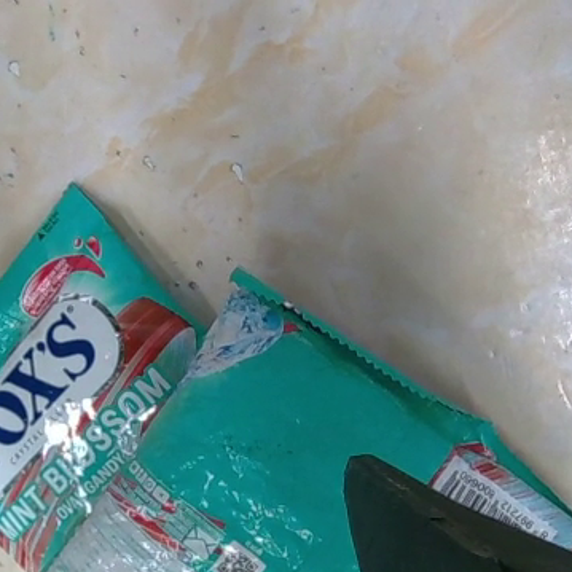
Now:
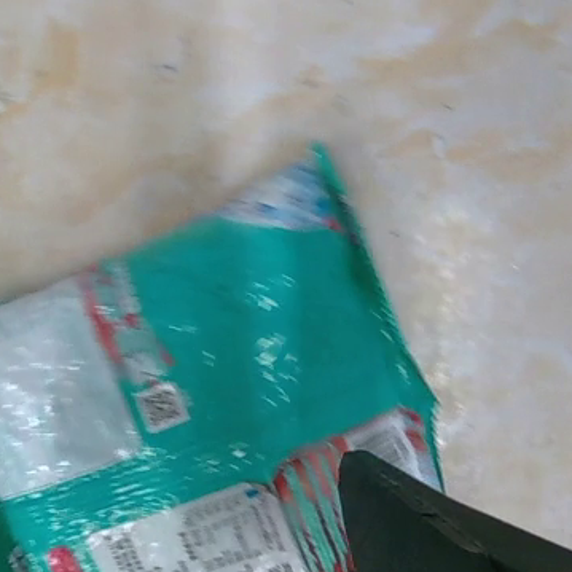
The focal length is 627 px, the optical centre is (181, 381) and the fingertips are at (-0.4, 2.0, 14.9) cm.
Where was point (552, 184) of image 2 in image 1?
[351, 174]
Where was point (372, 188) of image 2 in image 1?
[196, 225]
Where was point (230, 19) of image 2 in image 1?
[41, 122]
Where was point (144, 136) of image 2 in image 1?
[8, 234]
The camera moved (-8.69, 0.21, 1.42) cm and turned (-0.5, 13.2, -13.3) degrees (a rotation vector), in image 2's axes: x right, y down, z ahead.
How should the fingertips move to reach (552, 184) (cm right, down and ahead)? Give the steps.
In image 1: (351, 174)
Lens distortion: small
With the camera's turn undone = (351, 174) rotated by (0.5, -13.2, 13.3) degrees = (245, 203)
Parallax in x = 245 − 552 = -307 px
Pixels from centre = 245 − 181 = 64 px
Depth = (focal length × move right − pixels from centre × move ahead) ÷ parallax = (627 × (-8.69) − 64 × 1.42) ÷ (-307) = (-5448.63 − 90.88) ÷ (-307) = -5539.51 ÷ (-307) = 18.0 cm
Right of the camera ≈ 10.8 cm
Down from the camera ≈ -5.8 cm
Offset = (right, down, depth) − fingertips = (10.8, -5.8, 18.0) − (-0.4, 2.0, 14.9) = (11.2, -7.8, 3.1) cm
Is that point where the fingertips would close? no
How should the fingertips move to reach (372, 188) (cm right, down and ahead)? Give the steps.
In image 1: (196, 225)
Lens distortion: small
With the camera's turn undone = (196, 225) rotated by (0.5, -13.2, 13.3) degrees = (88, 208)
Parallax in x = 88 − 372 = -284 px
Pixels from centre = 88 − 181 = -93 px
Depth = (focal length × move right − pixels from centre × move ahead) ÷ parallax = (627 × (-8.69) − (-93) × 1.42) ÷ (-284) = (-5448.63 − (-132.06)) ÷ (-284) = -5316.57 ÷ (-284) = 18.7 cm
Right of the camera = (x − centre x) × depth ÷ focal length = (372 − 181) × 18.7 ÷ 627 = 5.7 cm
Down from the camera = (y − centre y) × depth ÷ focal length = (188 − 381) × 18.7 ÷ 627 = -5.8 cm
Offset = (right, down, depth) − fingertips = (5.7, -5.8, 18.7) − (-0.4, 2.0, 14.9) = (6.1, -7.8, 3.8) cm
Is that point where the fingertips would close? no
